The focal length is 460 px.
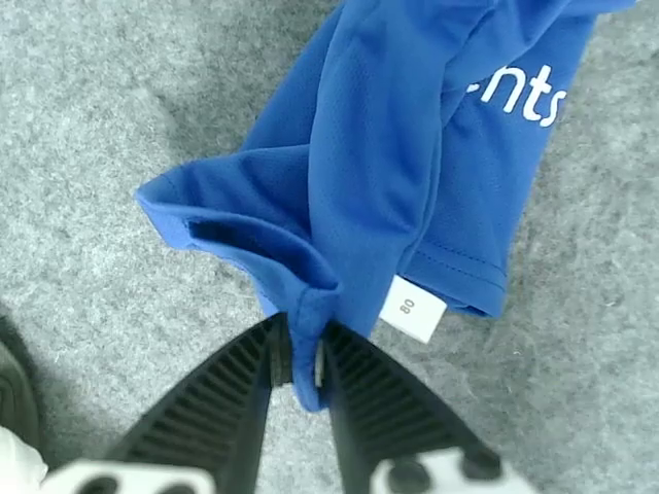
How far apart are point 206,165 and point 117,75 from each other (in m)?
0.068

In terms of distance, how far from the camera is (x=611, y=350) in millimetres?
214

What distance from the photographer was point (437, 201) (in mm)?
171

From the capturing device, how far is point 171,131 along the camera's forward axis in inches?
7.46

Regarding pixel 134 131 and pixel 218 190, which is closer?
pixel 218 190

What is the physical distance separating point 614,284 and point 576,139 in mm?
67

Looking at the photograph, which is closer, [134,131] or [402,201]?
[402,201]

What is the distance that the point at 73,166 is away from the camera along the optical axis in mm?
195

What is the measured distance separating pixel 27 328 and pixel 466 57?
0.723ft

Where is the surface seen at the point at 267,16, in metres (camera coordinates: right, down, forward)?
(-0.023, -0.087, 0.176)

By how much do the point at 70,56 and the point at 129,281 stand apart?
0.095m

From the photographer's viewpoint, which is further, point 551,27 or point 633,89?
point 633,89

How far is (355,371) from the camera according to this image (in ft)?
0.347

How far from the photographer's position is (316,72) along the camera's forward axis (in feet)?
0.558

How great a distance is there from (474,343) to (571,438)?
0.243 ft

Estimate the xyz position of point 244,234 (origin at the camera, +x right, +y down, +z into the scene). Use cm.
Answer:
(-2.5, -0.4, 14.2)

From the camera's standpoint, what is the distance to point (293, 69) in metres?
0.174

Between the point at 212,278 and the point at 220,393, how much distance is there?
117mm

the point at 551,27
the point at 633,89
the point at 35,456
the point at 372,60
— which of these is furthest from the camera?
the point at 35,456

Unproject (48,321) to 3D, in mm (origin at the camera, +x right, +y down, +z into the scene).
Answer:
(-130, 34, 217)

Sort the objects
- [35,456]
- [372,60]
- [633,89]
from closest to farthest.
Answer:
[372,60], [633,89], [35,456]

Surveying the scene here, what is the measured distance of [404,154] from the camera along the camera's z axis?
140 mm

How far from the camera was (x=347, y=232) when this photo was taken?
13.9 centimetres
